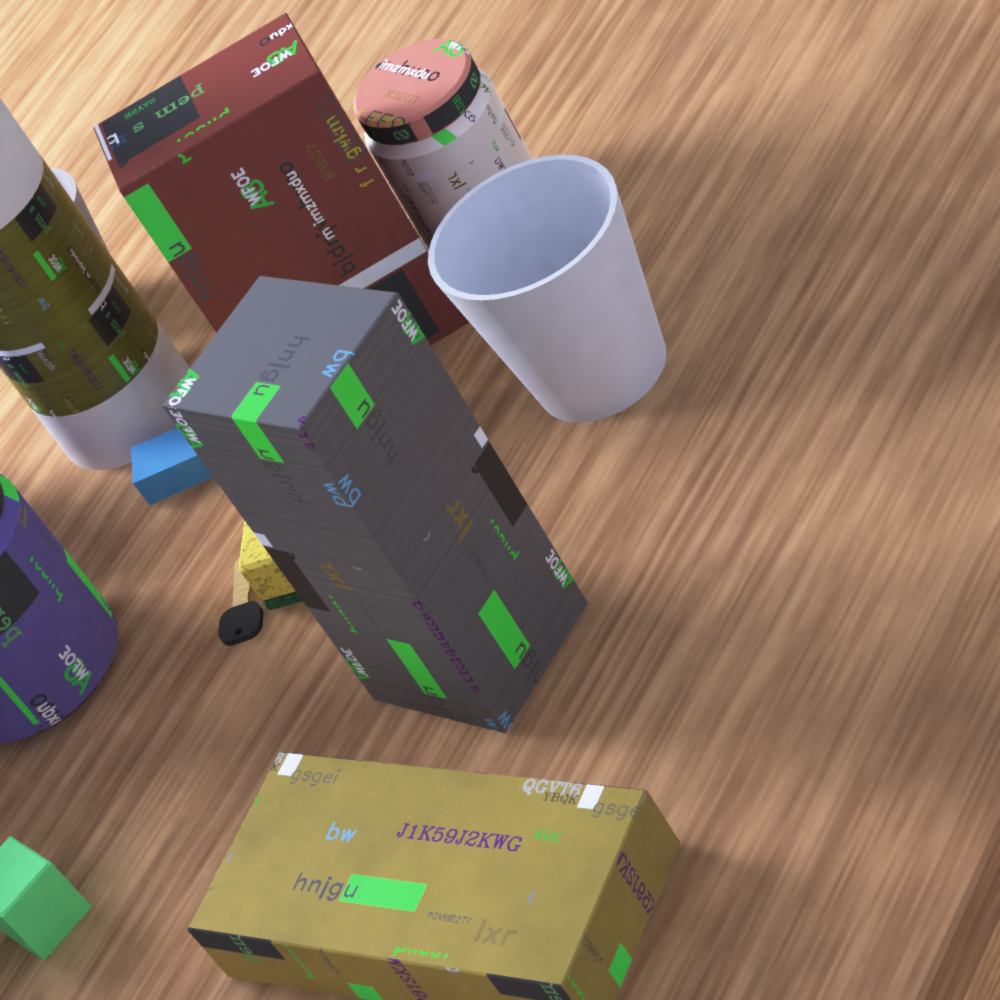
Measured from the camera, the farther of the key seen at (x=240, y=614) and the box seen at (x=435, y=883) is the key.
Straight-line distance, the jar seen at (x=435, y=128) to the box seen at (x=435, y=883): 0.4 m.
Out of the spot at (x=990, y=972) and the jar seen at (x=435, y=128), the one further from the camera is the spot at (x=990, y=972).
